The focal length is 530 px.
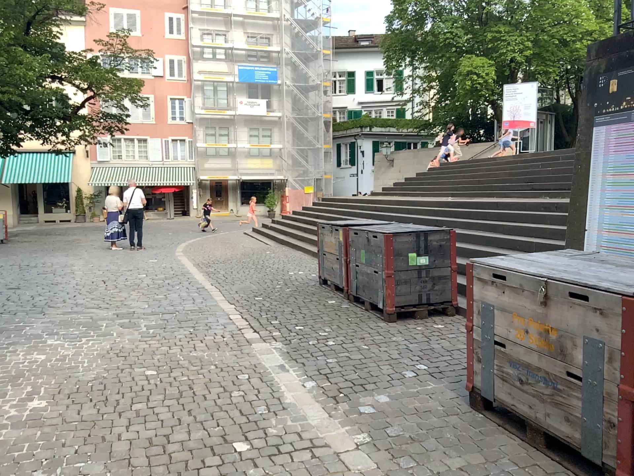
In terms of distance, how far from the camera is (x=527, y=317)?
2803 millimetres

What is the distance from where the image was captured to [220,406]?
11.9 ft

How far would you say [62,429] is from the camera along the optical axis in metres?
3.23

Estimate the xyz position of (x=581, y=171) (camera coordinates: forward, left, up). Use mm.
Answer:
(3748, -1918, 476)

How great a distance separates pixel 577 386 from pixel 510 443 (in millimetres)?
662

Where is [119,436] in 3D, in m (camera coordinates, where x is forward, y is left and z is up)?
(3.13, 1.14, -1.17)

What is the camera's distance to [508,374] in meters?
2.98

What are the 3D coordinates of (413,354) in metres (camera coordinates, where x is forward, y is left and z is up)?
(4.58, -0.88, -1.01)

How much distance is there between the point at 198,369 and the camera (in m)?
4.38

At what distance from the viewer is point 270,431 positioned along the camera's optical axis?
3.23 m

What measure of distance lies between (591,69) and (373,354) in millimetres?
2764

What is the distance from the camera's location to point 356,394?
12.4ft

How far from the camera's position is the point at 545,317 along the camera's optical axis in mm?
2682

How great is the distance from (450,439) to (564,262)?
120 cm

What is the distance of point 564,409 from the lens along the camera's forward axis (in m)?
2.59
